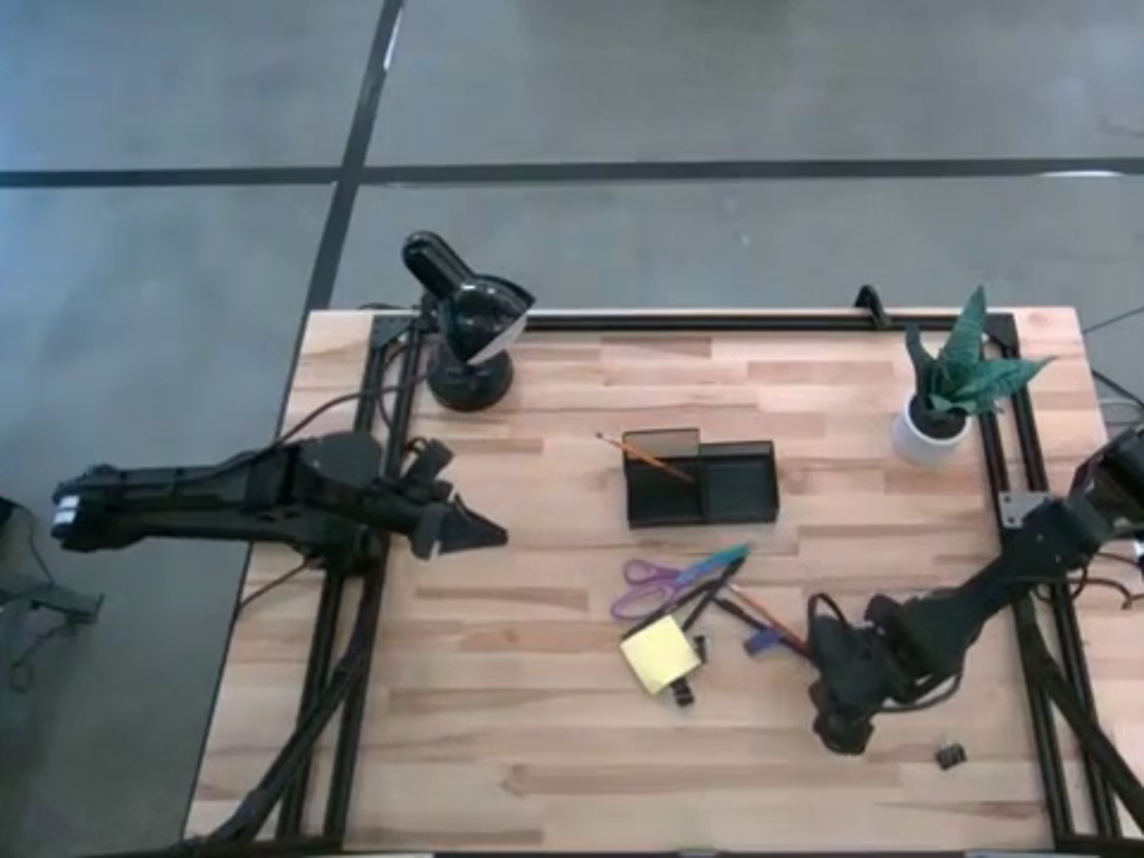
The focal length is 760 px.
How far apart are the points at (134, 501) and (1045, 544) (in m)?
0.889
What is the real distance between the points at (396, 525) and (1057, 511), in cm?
65.5
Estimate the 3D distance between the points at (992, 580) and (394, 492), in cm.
61.1
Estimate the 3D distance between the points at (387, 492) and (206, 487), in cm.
17.7
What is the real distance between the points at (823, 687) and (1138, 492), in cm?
34.3
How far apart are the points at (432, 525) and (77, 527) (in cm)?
38.7
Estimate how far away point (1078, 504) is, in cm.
64.8
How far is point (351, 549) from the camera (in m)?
0.919
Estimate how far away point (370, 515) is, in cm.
81.3
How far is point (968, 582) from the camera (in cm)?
70.3
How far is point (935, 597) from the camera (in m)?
0.719
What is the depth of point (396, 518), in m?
0.820
